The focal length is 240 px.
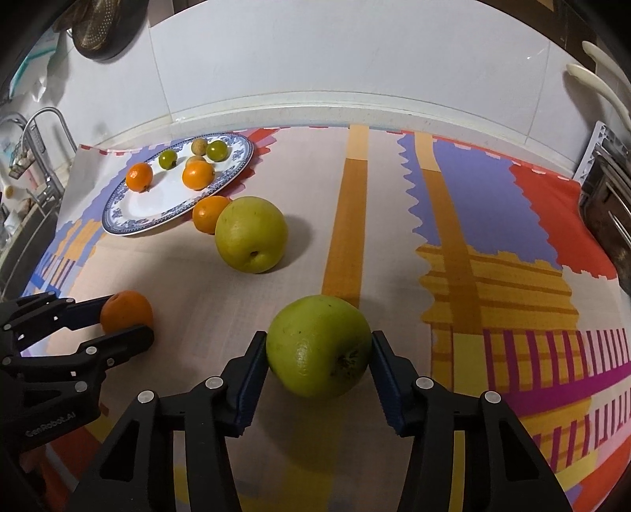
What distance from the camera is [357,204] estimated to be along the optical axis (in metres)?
0.204

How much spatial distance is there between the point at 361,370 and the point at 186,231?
0.615 feet

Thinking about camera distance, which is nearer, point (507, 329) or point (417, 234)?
point (507, 329)

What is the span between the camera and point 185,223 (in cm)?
20.2

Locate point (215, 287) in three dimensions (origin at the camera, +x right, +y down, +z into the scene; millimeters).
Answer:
(-73, 11, 160)

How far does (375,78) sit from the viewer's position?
0.765 ft

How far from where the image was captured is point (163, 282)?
0.539 feet

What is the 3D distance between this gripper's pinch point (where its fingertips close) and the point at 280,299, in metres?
0.039

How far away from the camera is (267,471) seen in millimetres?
92

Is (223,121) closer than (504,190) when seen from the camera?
No

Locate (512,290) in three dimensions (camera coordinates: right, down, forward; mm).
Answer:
(151, 16, 146)

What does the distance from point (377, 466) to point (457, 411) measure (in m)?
0.063

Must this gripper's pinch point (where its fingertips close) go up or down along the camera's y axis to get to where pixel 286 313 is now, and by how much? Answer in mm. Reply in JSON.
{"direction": "up", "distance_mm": 19}

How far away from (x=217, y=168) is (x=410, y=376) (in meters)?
0.281

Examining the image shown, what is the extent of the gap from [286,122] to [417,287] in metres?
0.284

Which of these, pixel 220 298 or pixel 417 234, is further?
pixel 417 234

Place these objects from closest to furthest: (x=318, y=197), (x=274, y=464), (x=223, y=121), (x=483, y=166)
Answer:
(x=274, y=464), (x=318, y=197), (x=483, y=166), (x=223, y=121)

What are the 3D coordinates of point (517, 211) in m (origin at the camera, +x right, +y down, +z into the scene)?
(0.224, -0.068, 0.200)

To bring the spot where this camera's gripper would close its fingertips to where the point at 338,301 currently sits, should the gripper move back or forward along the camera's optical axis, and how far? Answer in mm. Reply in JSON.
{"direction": "back", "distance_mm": 25}

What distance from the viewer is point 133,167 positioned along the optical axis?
0.225 meters

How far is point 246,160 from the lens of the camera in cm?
23.7

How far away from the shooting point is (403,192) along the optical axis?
213 millimetres

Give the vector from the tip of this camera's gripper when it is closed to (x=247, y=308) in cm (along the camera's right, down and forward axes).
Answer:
(-4.7, -1.2, 2.0)

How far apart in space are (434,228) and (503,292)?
7.9 cm

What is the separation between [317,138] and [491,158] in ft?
0.801

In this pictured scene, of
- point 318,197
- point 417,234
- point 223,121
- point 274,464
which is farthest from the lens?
point 223,121

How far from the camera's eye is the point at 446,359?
0.406 ft
